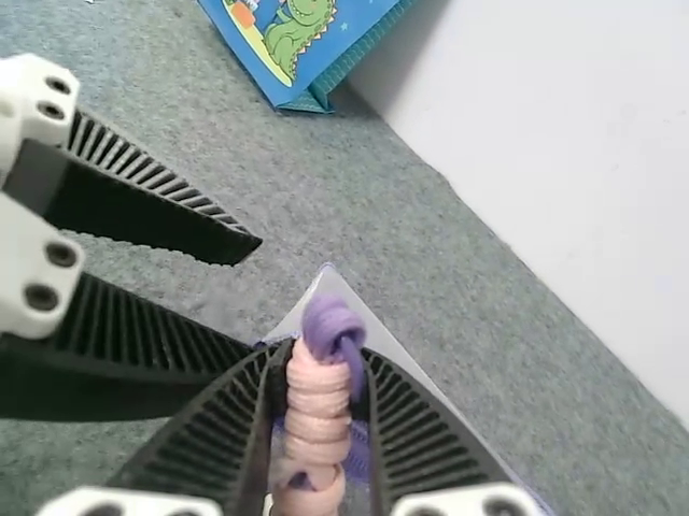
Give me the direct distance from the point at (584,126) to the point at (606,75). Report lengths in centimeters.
4.4
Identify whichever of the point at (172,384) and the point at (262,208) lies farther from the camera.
point at (262,208)
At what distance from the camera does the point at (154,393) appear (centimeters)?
9.7
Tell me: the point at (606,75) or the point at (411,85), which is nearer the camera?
point at (606,75)
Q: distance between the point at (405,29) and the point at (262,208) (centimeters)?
28.6
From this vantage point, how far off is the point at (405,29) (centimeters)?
54.0
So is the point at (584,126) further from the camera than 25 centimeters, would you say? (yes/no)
yes
